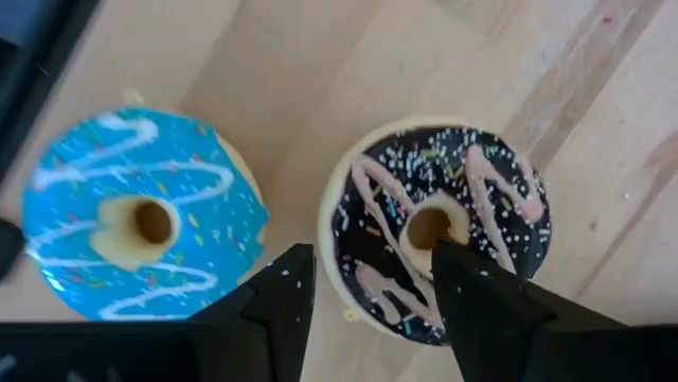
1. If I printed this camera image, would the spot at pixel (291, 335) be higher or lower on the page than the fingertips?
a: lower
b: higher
a
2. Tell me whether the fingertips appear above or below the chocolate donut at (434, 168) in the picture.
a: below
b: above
a
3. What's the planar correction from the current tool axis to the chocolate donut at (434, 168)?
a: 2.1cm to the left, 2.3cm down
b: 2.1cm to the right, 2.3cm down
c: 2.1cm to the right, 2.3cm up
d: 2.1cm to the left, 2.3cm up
c
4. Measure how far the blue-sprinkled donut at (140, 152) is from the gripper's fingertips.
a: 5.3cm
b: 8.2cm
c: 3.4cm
b
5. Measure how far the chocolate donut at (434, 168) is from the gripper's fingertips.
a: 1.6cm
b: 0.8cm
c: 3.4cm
c
